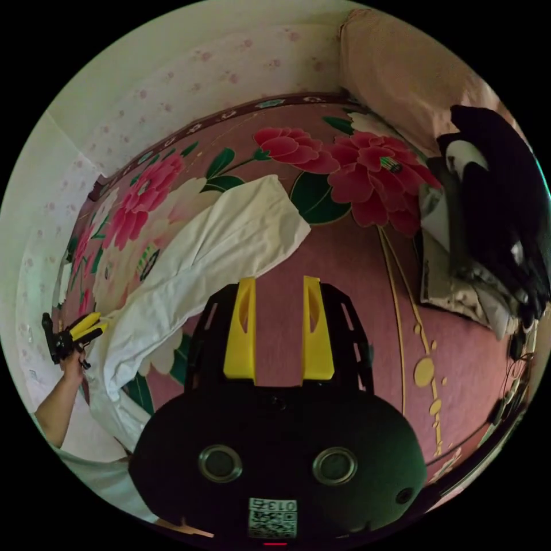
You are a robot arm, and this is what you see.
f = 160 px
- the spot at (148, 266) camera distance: 387 mm
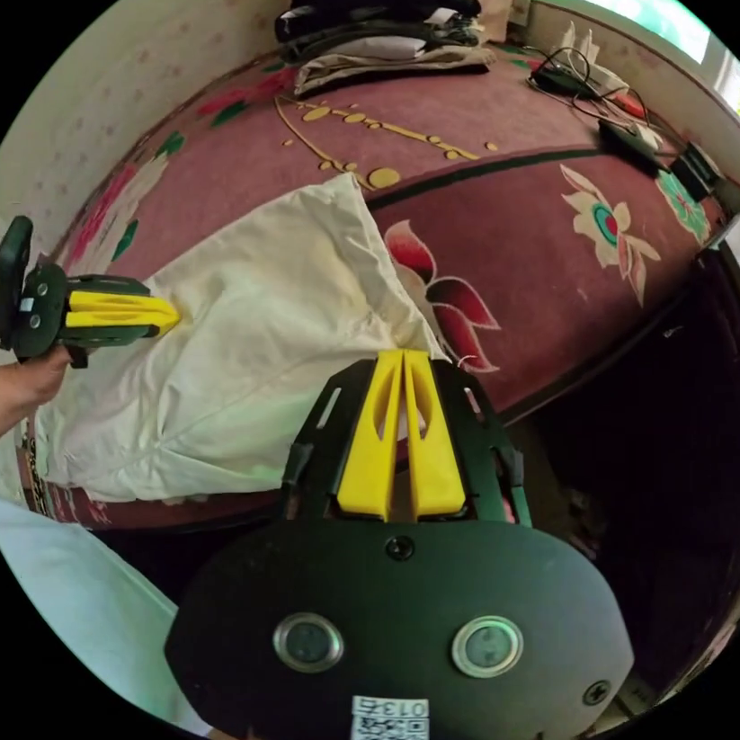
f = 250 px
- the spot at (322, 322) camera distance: 204 mm
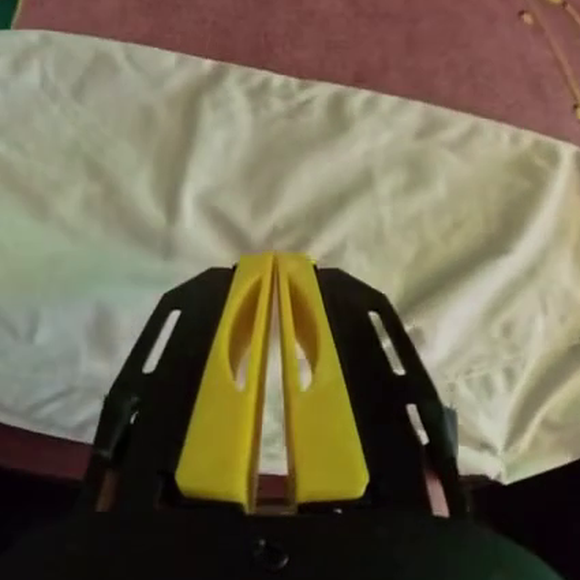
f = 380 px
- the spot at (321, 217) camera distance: 267 mm
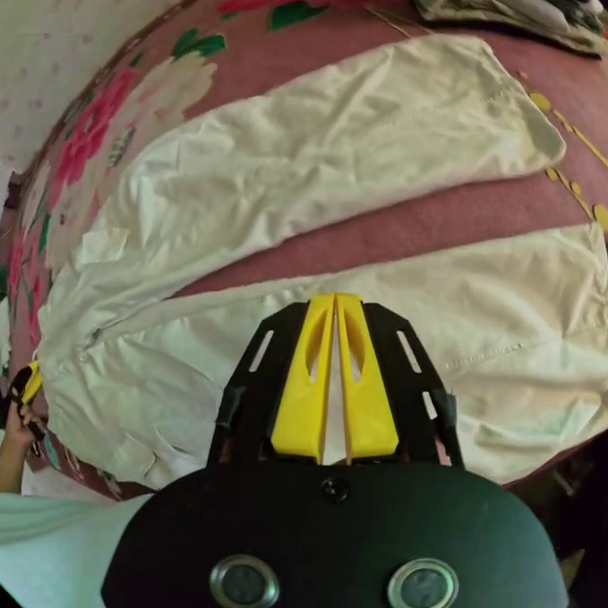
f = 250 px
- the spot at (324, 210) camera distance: 238 mm
